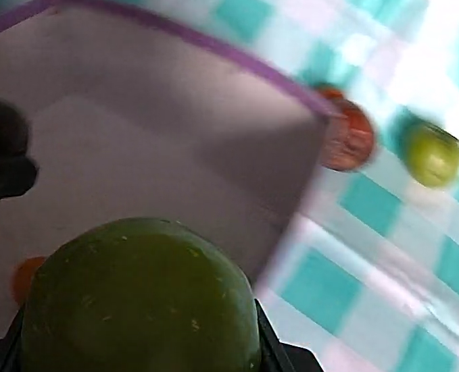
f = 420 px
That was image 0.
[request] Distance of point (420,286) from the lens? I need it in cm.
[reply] 33.7
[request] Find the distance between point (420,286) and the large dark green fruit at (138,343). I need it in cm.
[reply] 33.2
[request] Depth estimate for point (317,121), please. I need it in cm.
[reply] 26.6
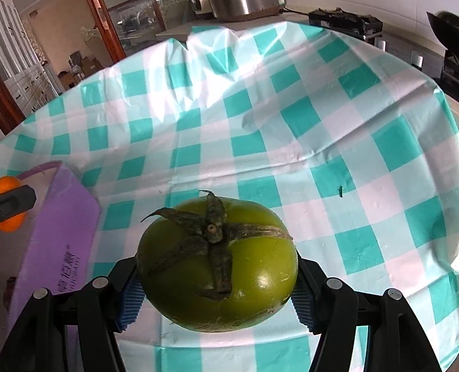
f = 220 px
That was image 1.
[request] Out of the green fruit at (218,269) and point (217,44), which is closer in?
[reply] green fruit at (218,269)
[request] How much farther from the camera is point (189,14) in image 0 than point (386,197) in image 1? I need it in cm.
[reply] 17.4
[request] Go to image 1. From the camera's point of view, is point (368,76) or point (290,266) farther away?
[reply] point (368,76)
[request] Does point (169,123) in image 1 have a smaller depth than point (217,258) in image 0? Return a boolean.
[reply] false
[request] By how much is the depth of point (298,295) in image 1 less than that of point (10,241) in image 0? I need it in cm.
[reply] 19.8
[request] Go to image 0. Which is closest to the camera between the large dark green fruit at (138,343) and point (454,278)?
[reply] large dark green fruit at (138,343)
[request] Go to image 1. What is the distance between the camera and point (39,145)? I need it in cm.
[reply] 40.2
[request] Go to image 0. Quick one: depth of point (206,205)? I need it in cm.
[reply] 33.4
